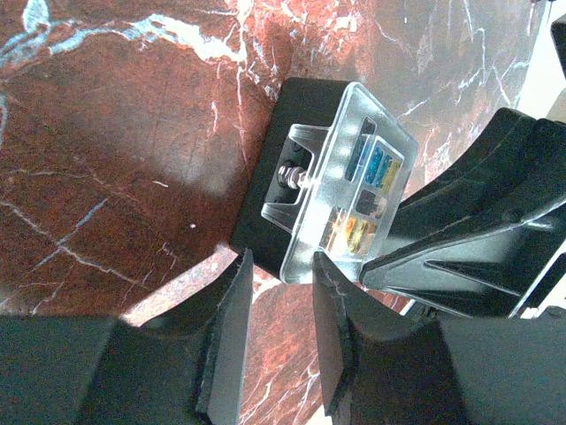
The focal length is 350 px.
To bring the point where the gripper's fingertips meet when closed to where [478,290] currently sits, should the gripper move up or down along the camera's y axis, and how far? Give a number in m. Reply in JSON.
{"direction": "down", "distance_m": 0.024}

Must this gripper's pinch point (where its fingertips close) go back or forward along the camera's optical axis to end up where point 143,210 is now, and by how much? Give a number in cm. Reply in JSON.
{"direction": "back", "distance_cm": 2.9}

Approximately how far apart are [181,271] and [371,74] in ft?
0.495

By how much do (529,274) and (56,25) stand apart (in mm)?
210

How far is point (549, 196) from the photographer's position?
14.9 centimetres

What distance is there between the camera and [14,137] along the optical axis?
0.087 m

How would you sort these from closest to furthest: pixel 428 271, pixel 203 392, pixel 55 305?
pixel 203 392, pixel 55 305, pixel 428 271

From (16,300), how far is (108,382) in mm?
89

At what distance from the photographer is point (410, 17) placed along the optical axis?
0.696 ft

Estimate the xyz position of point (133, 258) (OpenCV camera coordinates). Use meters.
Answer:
(-0.054, 0.016, 0.123)

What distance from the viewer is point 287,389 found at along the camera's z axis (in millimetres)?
245

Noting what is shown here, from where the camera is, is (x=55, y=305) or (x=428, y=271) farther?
(x=428, y=271)

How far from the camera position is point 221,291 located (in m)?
0.097

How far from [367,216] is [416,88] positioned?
0.128m

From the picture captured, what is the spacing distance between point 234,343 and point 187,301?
0.017 metres

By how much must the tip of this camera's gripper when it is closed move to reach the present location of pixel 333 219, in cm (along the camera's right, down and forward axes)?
(2.8, -1.6, 0.2)

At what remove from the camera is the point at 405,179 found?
191mm

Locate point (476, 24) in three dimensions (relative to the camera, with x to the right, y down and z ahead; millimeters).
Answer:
(164, -161, 292)

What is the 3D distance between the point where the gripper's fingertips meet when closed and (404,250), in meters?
0.076

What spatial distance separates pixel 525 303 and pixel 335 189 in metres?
0.126

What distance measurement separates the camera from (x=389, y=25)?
7.75 inches

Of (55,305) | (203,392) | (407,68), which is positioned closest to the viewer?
(203,392)

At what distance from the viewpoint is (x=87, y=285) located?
0.114 metres

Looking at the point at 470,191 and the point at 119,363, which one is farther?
the point at 470,191

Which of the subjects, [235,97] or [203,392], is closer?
[203,392]

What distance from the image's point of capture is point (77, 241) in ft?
0.351

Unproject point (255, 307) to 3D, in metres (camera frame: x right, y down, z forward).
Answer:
(-0.016, 0.050, 0.185)
